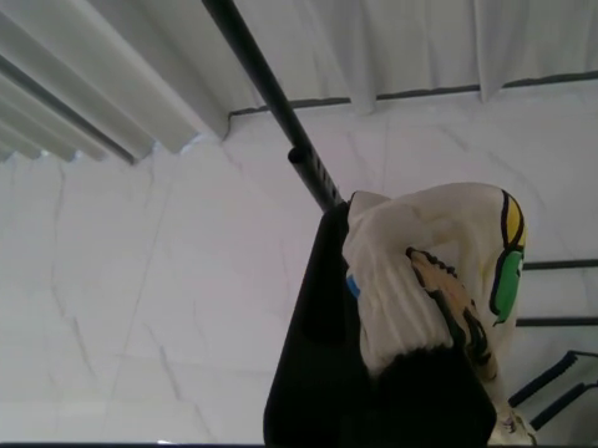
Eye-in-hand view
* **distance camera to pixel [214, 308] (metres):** 1.3
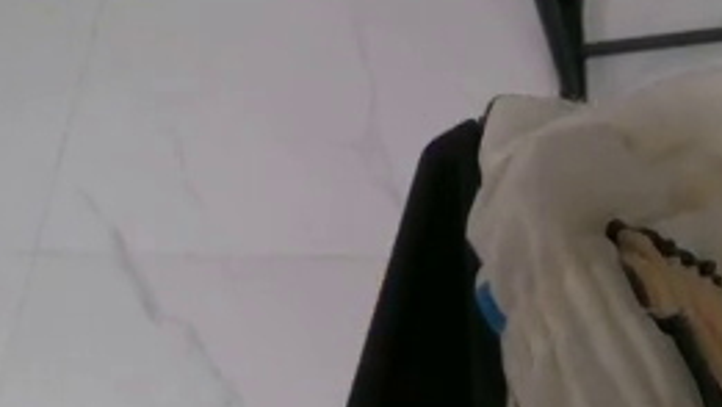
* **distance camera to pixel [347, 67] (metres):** 1.4
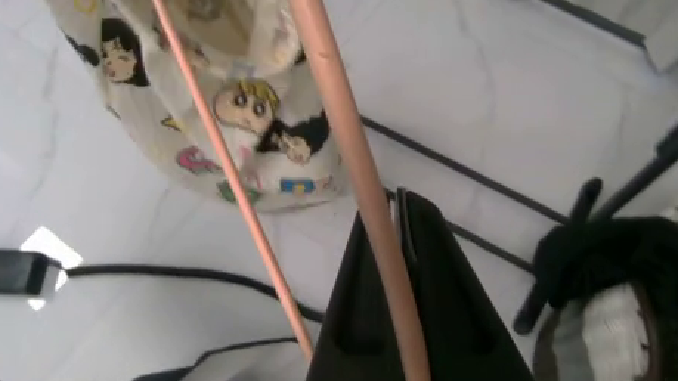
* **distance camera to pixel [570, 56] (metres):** 1.3
